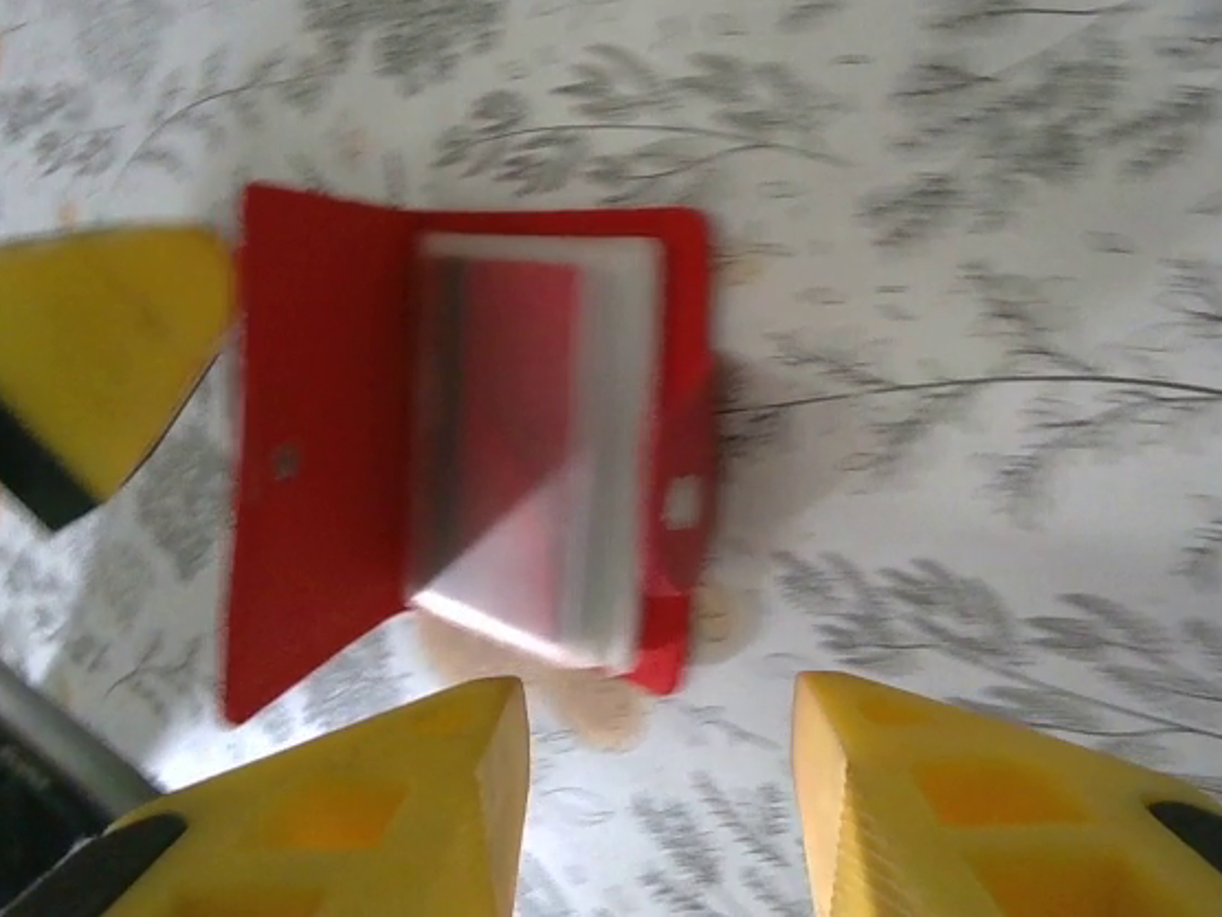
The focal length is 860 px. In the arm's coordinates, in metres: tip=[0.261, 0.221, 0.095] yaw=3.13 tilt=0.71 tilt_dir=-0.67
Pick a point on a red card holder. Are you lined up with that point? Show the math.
Red card holder: pixel (328, 291)
Where the gripper would land if lowered straight down: (906, 563)
Error right in the picture: about -0.114 m
Error up in the picture: about 0.056 m
Picture right, in the arm's axes = (cos(yaw), sin(yaw)) = (cos(3.13), sin(3.13)) = (-1.000, 0.012)
Picture up, in the arm's axes = (-sin(yaw), cos(yaw)) = (-0.012, -1.000)
Move = error right * picture right + error up * picture up = -0.114 * (-1.000, 0.012) + 0.056 * (-0.012, -1.000) = (0.113, -0.057) m
New position = tip + move = (0.261, 0.221) + (0.113, -0.057) = (0.374, 0.164) m
Distance to move = sqrt(0.113^2 + (-0.057)^2) = 0.127 m
Lined up (within 0.02 m)? 0.127 >= 0.02, so no
